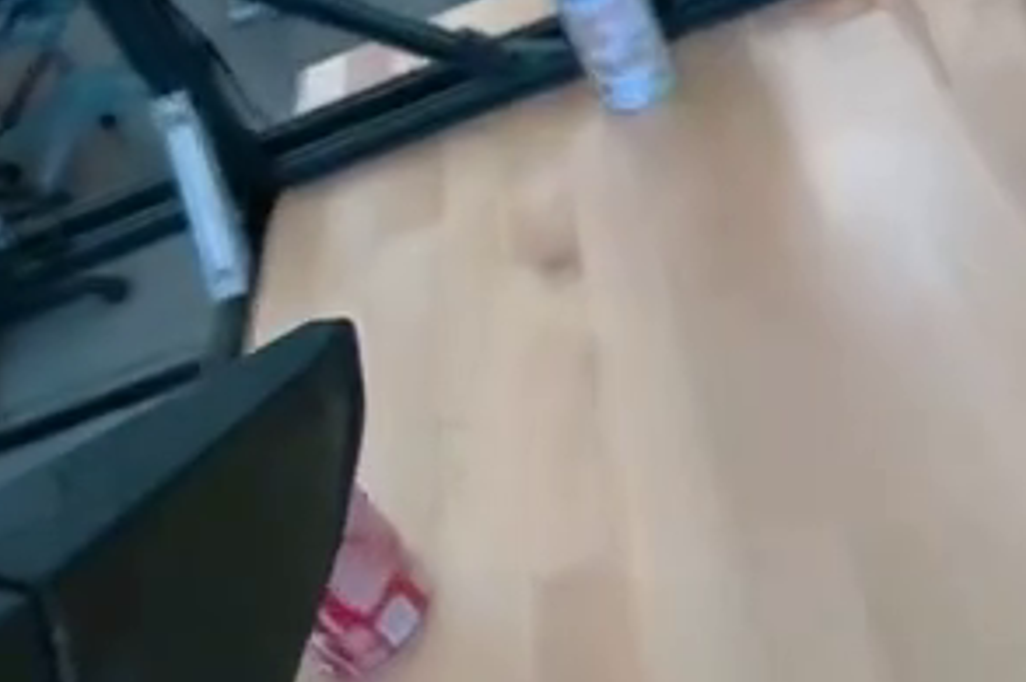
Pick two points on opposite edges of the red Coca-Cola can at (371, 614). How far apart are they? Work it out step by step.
Physical size: about 6.7 cm
Edges: (352, 679), (396, 532)
Size in the image = sqrt((396 - 352)^2 + (679 - 532)^2) = 153 px
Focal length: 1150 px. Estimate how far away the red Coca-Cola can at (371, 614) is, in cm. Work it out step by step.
Distance = focal length * physical size / size in the image = 1150 * 6.7 / 153 = 50.4 cm
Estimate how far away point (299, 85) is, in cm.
94.5
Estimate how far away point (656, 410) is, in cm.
57.4
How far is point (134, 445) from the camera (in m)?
0.077
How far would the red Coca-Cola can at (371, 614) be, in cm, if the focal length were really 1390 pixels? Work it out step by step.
Distance = focal length * physical size / size in the image = 1390 * 6.7 / 153 = 60.9 cm
